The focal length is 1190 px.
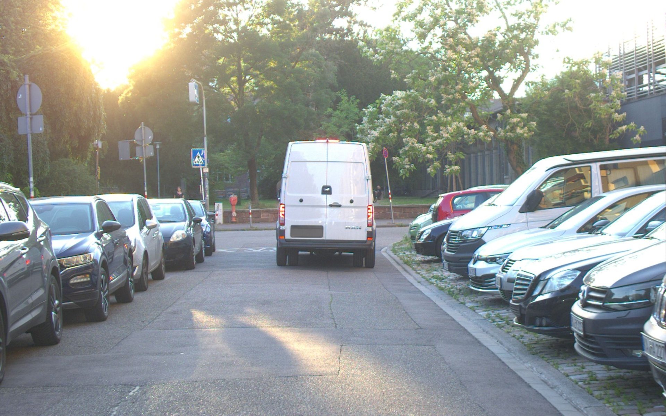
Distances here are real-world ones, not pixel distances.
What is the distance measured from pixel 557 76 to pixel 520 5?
3543mm

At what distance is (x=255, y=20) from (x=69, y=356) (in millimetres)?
59839

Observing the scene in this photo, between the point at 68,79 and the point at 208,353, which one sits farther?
the point at 68,79

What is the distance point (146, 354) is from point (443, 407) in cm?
365

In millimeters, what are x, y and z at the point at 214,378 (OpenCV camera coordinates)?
(-942, 1408, 9648)

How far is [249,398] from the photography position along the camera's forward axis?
28.3 ft

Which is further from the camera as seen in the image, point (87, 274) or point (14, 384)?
point (87, 274)

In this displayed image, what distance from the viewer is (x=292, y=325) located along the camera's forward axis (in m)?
13.4

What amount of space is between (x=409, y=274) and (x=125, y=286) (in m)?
8.11

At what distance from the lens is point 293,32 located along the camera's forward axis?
70.7 m

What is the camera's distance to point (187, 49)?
6730 cm

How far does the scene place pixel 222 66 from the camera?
6823cm

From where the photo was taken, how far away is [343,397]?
8714 mm

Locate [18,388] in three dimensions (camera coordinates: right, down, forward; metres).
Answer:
(-2.49, 1.47, 9.49)

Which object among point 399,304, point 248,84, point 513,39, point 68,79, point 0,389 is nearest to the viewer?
point 0,389

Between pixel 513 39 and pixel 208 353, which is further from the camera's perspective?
pixel 513 39

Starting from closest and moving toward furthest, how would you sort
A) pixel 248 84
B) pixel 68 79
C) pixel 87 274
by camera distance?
pixel 87 274, pixel 68 79, pixel 248 84

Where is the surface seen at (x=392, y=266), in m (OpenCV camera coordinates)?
(1.31, 1.31, 25.13)

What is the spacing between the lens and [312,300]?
1653cm

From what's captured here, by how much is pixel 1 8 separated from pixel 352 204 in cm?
3220

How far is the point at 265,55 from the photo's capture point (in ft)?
222

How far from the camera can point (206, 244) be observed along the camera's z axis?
25113 mm

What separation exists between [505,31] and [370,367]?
131 feet
